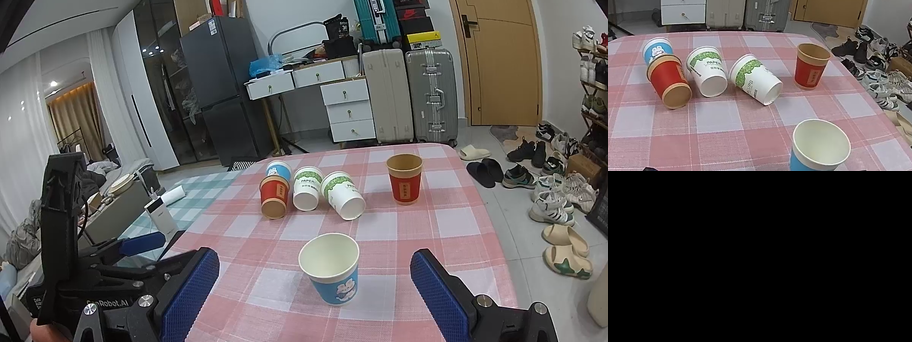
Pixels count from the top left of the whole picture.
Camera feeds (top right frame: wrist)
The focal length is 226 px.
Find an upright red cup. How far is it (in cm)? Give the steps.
Position in the image: (811, 72)
Edge pixels: (795, 64), (825, 67)
Size in pixels = √((825 - 795)² + (67 - 64)²) = 30 px
Physical size ≈ 6.2 cm
Distance = focal length × physical size / size in pixels = 226 × 6.2 / 30 = 46.7 cm
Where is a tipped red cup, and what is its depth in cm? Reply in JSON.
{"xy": [670, 86], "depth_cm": 35.6}
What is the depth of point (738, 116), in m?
0.397
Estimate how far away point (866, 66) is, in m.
1.584
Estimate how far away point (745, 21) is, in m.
1.734
